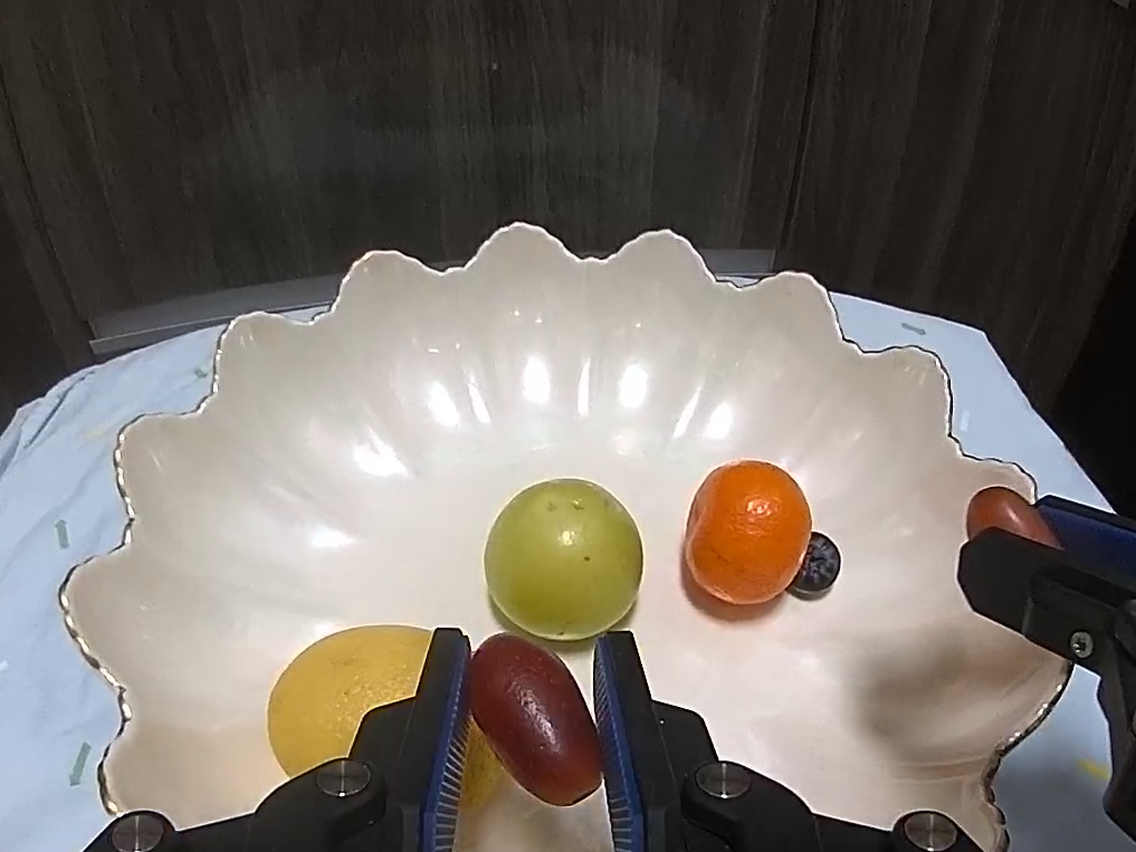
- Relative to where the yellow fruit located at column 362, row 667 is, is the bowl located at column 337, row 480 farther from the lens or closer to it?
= farther
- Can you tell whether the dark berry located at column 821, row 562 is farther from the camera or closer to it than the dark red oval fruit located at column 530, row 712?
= farther
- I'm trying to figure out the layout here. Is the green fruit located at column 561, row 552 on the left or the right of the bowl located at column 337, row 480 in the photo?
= right
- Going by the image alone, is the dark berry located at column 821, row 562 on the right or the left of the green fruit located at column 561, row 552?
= right
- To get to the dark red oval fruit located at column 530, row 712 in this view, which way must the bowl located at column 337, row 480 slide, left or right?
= right
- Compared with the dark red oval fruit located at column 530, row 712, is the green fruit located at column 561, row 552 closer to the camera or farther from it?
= farther
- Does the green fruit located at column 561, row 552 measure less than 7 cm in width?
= Yes.
